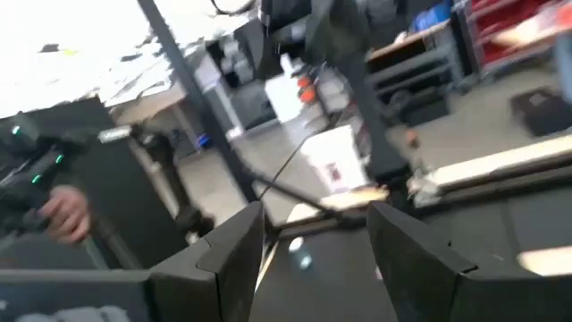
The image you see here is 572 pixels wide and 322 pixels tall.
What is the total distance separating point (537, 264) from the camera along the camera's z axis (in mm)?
373

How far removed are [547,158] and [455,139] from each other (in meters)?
2.487

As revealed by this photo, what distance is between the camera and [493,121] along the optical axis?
2779 millimetres

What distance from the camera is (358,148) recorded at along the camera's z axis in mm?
2790

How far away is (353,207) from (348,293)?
0.886 ft

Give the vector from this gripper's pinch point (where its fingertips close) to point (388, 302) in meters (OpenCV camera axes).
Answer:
(0.157, 0.214, 0.366)

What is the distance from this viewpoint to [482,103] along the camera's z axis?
3.301 metres

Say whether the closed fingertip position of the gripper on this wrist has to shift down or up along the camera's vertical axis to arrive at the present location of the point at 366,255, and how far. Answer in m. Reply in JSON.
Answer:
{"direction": "down", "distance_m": 0.175}

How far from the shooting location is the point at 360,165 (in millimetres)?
2533

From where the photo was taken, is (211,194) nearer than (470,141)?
No

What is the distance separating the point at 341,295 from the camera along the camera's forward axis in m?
0.535

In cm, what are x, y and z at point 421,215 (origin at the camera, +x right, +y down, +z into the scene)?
(29.9, 11.7, 63.9)

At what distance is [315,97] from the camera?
2.684m

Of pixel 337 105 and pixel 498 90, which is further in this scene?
pixel 498 90

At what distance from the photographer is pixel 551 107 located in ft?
7.130

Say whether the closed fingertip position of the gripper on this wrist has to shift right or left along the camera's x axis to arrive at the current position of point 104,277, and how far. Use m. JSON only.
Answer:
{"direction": "left", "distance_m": 0.032}

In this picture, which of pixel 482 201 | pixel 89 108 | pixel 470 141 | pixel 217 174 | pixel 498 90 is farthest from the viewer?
pixel 217 174

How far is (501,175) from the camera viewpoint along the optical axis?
1.991ft

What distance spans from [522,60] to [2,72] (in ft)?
18.774

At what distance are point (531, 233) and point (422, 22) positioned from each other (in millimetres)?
3966

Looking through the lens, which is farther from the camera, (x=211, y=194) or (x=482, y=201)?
(x=211, y=194)

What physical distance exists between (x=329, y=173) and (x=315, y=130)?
1.546ft

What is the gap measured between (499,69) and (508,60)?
14.3cm

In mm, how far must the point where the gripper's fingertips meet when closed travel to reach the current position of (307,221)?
714

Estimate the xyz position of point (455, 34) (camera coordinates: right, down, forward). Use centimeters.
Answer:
(215.2, -164.0, 365.6)

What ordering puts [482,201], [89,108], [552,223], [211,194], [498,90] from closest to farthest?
[552,223] → [482,201] → [89,108] → [498,90] → [211,194]

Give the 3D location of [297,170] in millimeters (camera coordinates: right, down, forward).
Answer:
(135, 104, 3902)
